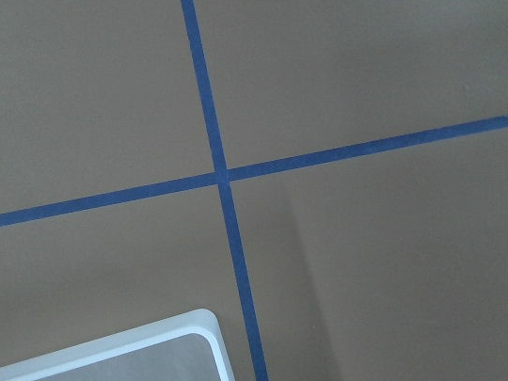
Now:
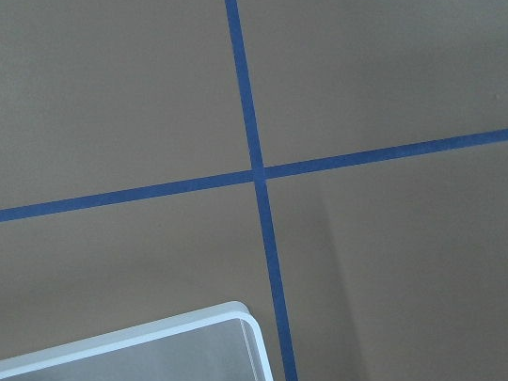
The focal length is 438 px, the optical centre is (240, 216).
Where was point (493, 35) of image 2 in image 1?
[461, 23]
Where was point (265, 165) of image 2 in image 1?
[228, 166]
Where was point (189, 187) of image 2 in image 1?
[150, 193]
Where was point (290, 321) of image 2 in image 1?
[259, 327]
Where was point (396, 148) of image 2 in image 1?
[363, 144]
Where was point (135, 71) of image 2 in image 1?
[89, 72]
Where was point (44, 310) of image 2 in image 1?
[5, 326]
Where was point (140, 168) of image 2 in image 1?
[98, 175]
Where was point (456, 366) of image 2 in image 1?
[431, 366]
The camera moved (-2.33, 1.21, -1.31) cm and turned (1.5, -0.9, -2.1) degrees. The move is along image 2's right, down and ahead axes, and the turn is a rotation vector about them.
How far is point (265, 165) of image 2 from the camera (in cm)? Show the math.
Match in image 1: (228, 166)
Lens distortion: small
Without the rotation = (228, 166) rotated by (-1.5, 0.9, 2.1) degrees = (237, 177)
Shift in x = 237 - 265 = -28 px
Pixels from centre = 237 - 240 = -3 px
Depth = (focal length * move right - pixels from centre * move ahead) / shift = (438 * (-2.33) - (-3) * (-1.31)) / (-28) = (-1020.54 - 3.93) / (-28) = -1024.47 / (-28) = 36.6 cm
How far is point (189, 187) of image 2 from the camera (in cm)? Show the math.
Match in image 1: (150, 193)
Lens distortion: small
Without the rotation = (150, 193) rotated by (-1.5, 0.9, 2.1) degrees = (158, 201)
Shift in x = 158 - 189 = -31 px
Pixels from centre = 158 - 240 = -82 px
Depth = (focal length * move right - pixels from centre * move ahead) / shift = (438 * (-2.33) - (-82) * (-1.31)) / (-31) = (-1020.54 - 107.42) / (-31) = -1127.96 / (-31) = 36.4 cm
